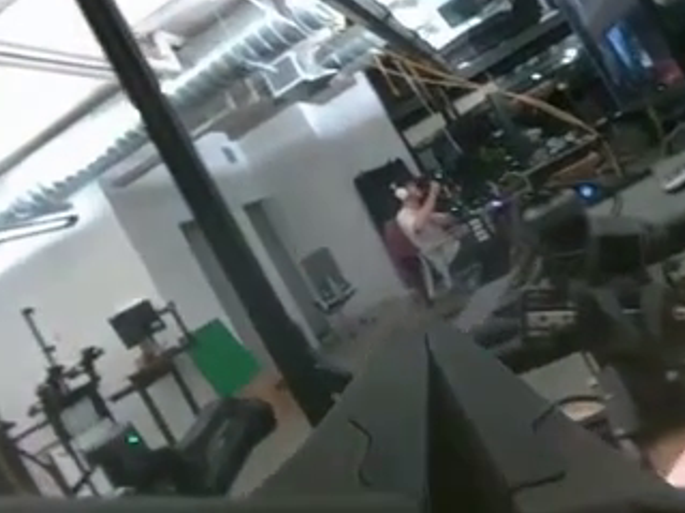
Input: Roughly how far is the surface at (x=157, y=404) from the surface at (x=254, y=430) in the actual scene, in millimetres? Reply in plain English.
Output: Straight-line distance, the surface at (x=157, y=404) to the surface at (x=254, y=430): 4685 mm.
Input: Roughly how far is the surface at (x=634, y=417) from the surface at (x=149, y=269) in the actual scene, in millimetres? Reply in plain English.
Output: Straight-line distance, the surface at (x=634, y=417) to the surface at (x=149, y=269): 5183 mm.
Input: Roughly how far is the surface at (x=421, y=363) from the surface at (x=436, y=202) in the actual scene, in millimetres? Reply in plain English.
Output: Straight-line distance, the surface at (x=421, y=363) to the surface at (x=436, y=202): 5052 mm.
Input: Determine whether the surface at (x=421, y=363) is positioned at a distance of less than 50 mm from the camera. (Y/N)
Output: N
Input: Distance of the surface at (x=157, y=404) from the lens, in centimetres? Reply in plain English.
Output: The estimated depth of the surface at (x=157, y=404) from the camera is 554.5 cm.
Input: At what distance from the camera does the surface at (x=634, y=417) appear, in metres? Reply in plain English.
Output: The distance from the camera to the surface at (x=634, y=417) is 0.765 m.
